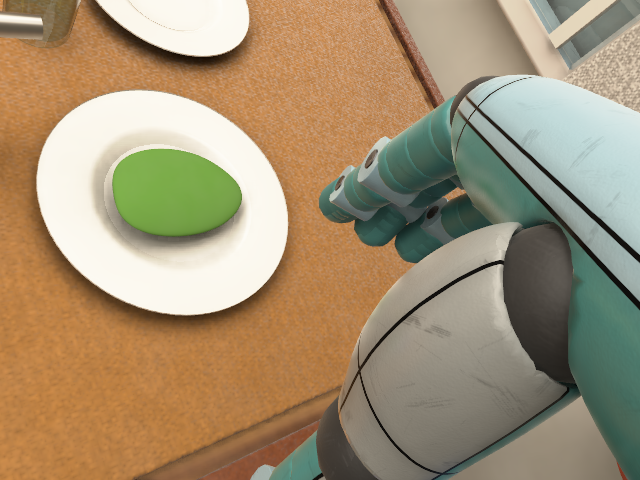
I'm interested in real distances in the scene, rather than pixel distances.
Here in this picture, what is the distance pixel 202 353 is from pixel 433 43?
0.835 meters

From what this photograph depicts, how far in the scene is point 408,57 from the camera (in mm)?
886

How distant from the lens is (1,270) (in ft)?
1.404

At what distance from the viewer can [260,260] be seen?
1.772 feet

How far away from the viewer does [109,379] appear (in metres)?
0.436

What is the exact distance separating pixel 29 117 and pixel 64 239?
0.432 ft

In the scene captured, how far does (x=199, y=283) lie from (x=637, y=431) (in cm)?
45.6

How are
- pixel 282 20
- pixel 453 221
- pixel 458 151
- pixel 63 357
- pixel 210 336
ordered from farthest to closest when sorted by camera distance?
1. pixel 282 20
2. pixel 210 336
3. pixel 63 357
4. pixel 453 221
5. pixel 458 151

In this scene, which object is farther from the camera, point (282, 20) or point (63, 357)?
point (282, 20)

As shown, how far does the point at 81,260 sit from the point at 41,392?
0.347ft

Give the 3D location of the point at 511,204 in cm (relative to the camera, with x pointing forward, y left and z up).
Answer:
(9.9, -3.5, 0.6)

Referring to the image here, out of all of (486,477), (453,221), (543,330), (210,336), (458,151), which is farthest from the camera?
(486,477)

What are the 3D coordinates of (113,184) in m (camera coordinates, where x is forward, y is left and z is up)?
(0.472, 0.179, 0.048)

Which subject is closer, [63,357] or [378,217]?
[378,217]

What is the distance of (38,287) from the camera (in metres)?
0.437

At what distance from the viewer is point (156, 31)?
0.594m

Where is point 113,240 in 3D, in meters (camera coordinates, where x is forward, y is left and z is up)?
(0.471, 0.179, 0.000)

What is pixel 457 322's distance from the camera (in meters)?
0.088

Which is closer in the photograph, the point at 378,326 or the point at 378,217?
the point at 378,326

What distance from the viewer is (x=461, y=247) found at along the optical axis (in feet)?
0.308

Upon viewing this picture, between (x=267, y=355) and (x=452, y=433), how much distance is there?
17.26 inches

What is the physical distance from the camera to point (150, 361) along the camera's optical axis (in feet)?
1.507

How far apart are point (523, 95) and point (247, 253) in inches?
17.32
